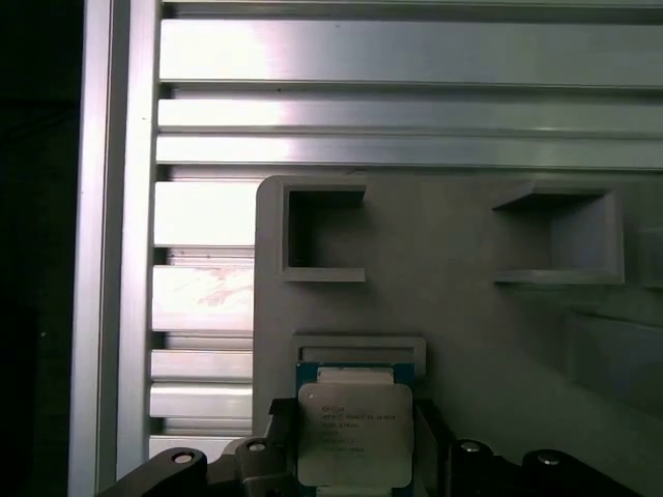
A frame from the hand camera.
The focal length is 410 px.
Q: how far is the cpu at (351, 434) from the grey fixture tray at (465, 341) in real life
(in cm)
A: Around 7.0 cm, point to point.
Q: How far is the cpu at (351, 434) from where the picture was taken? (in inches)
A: 5.8 in from the camera.
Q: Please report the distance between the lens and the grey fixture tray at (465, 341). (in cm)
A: Depth: 18.6 cm.
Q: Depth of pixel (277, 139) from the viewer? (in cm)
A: Approximately 19.8 cm.
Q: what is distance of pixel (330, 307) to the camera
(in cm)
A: About 18.7 cm from the camera.
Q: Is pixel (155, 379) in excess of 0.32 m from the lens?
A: No.
